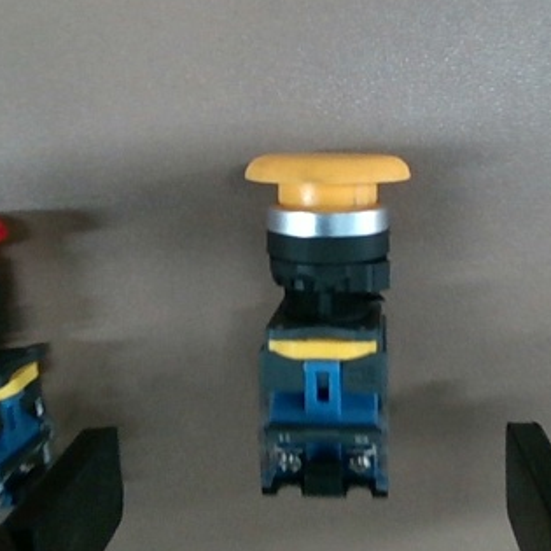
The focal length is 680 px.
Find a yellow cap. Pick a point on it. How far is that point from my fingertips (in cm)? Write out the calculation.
Where the fingertips would meet: at (312, 439), depth ≈ 16.4 cm
Yellow cap: at (315, 181), depth ≈ 15.5 cm
Forward = object depth - fingertip depth = 15.5 - 16.4 = -0.9 cm
Right of the fingertips ≈ 0.1 cm
Down from the fingertips ≈ -6.3 cm
Total distance = √(forward² + right² + down²) = √((-0.9)² + 0.1² + (-6.3)²) = 6.4 cm
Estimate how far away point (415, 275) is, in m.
0.185
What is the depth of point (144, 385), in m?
0.187
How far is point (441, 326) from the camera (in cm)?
18.5
